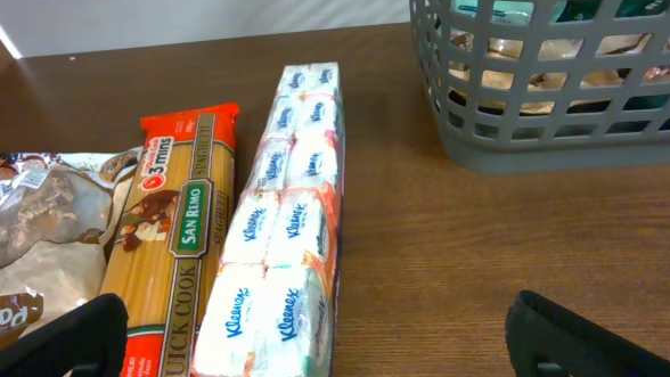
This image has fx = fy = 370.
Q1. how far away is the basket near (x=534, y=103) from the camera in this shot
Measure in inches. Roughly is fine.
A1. 10 inches

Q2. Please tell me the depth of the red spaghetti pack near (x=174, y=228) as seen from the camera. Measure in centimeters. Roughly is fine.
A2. 26 centimeters

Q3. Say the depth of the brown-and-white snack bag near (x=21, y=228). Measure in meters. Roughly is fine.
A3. 0.28 meters

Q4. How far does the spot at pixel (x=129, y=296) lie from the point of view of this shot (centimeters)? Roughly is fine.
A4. 23 centimeters

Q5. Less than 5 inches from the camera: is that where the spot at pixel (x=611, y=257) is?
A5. no

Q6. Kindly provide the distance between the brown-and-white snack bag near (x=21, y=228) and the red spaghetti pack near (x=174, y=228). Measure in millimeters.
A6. 128 millimeters

